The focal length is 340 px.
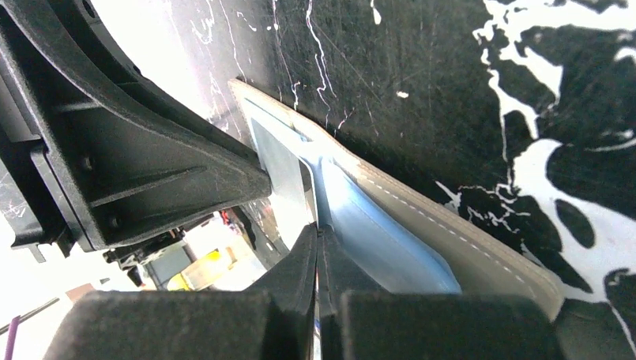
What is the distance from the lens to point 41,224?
0.13m

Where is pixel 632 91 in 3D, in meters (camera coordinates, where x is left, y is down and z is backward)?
(-0.041, -0.012, -0.044)

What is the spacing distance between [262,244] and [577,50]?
396mm

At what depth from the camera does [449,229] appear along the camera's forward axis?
0.282ft

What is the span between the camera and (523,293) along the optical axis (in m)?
0.07

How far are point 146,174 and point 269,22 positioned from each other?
89 millimetres

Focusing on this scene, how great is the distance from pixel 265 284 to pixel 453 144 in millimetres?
55

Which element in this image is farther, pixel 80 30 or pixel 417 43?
pixel 80 30

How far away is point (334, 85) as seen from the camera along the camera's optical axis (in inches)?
3.98

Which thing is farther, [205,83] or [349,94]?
[205,83]

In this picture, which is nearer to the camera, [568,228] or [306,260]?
[568,228]

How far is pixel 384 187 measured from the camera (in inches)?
3.92

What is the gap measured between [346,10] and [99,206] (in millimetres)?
130

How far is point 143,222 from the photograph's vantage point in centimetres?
16.2

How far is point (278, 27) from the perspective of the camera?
0.11 metres

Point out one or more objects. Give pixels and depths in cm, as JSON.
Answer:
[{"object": "blue credit card", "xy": [381, 238], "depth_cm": 11.0}]

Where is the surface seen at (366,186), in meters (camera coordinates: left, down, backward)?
(-0.015, 0.002, -0.107)

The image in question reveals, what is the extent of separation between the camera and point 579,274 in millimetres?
65
